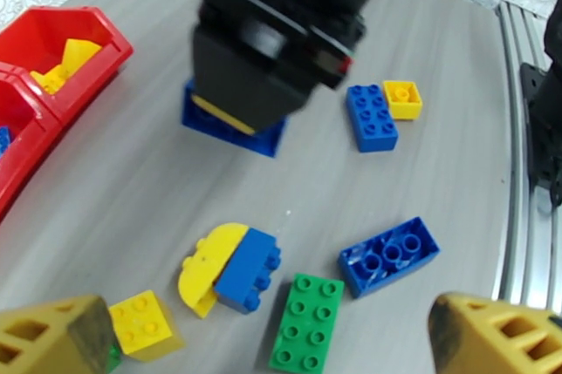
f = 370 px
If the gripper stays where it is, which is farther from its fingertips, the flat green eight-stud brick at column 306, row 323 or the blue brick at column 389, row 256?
The blue brick
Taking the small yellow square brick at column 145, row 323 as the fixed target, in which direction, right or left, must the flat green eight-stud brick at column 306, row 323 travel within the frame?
Left
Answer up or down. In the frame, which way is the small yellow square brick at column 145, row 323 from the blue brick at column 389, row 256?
Down
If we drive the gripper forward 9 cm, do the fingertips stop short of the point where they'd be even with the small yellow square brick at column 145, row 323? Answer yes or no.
No
